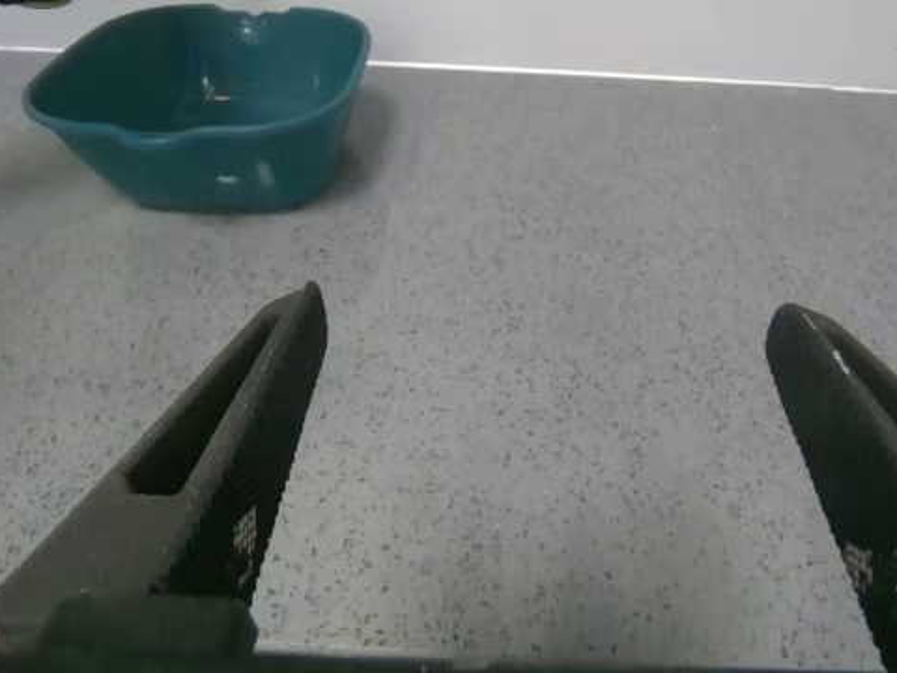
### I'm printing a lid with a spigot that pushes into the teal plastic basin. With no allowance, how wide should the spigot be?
21.1 centimetres

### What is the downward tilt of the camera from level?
46 degrees

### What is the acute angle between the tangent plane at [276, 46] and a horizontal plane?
78 degrees

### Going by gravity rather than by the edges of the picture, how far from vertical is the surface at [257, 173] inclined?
20 degrees

